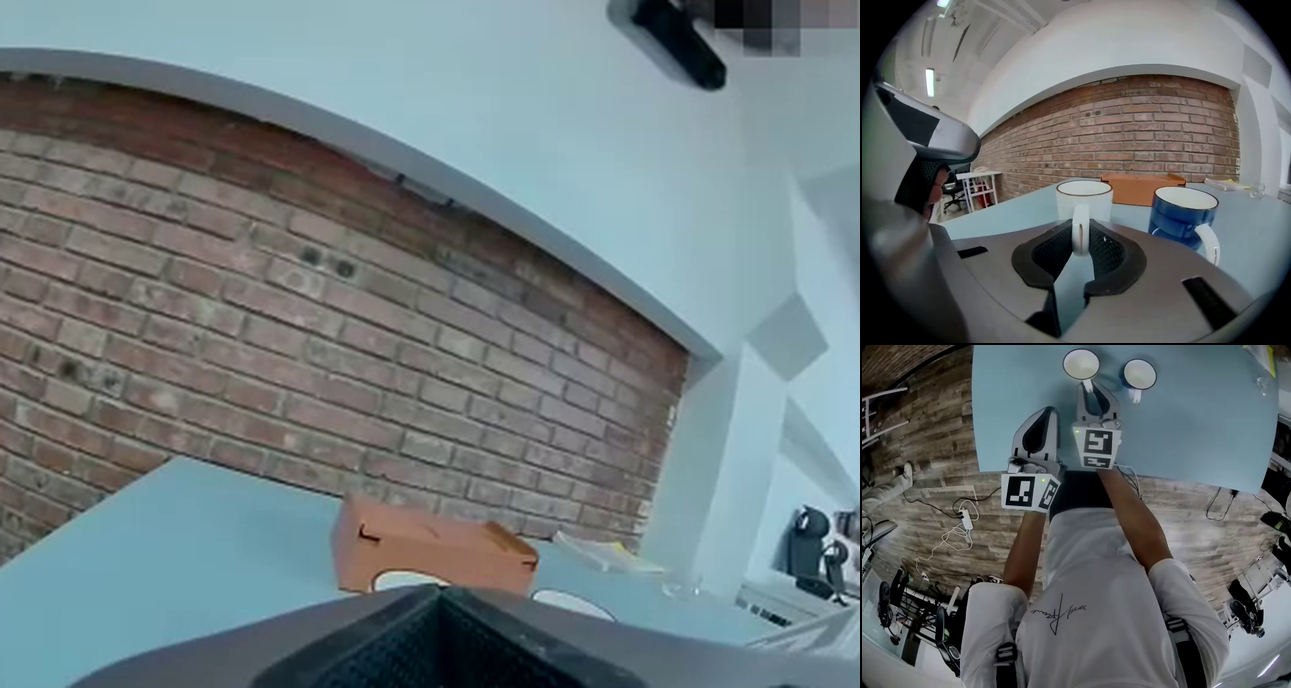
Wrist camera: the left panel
* **point-to-point distance the box @ <430, 544>–the spot at pixel <294, 254>:** 22.8 in.
* **the spot at pixel <294, 501> distance from the spot at pixel <232, 181>:** 24.5 in.
* **direct distance the spot at pixel <189, 383>–the spot at pixel <401, 136>:** 23.3 in.
